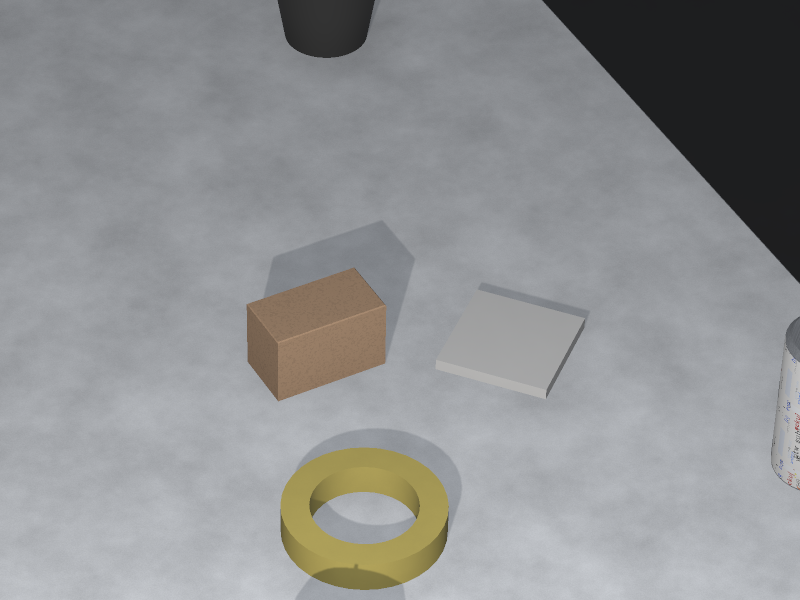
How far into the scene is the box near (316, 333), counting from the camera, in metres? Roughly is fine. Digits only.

2.4

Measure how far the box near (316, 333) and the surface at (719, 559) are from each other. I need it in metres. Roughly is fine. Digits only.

0.3

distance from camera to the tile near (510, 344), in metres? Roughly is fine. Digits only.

2.5

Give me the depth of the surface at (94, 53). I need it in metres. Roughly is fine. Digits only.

2.8

